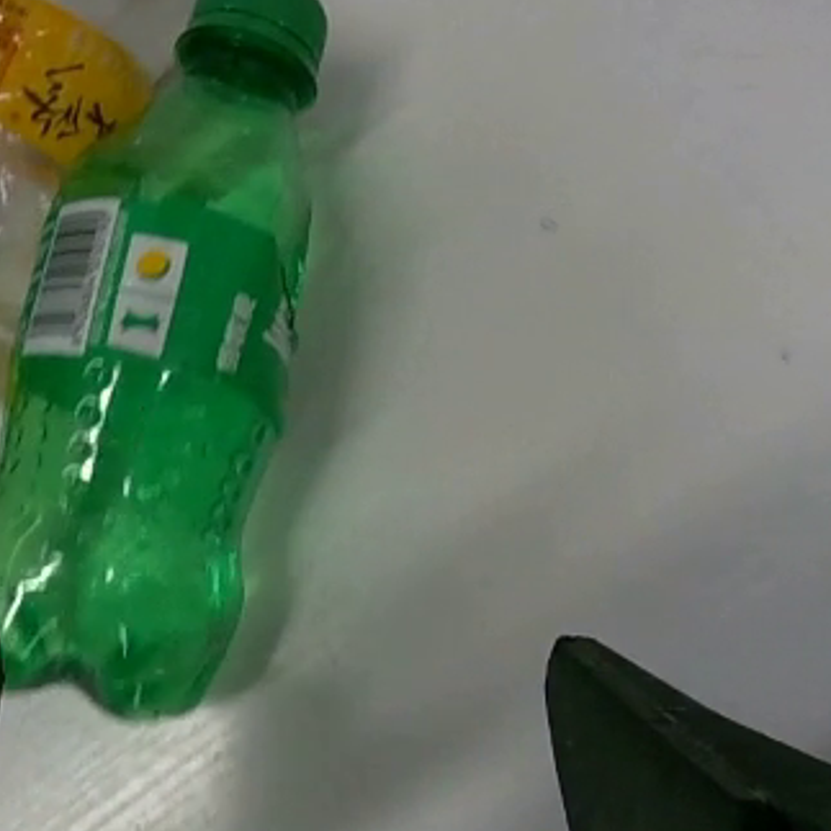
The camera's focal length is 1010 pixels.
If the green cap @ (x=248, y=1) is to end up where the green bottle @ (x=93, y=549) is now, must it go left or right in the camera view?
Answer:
left
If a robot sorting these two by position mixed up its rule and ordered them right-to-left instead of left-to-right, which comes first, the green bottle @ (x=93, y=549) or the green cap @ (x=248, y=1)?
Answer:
the green cap
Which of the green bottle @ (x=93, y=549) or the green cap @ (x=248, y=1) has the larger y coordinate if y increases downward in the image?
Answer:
the green bottle
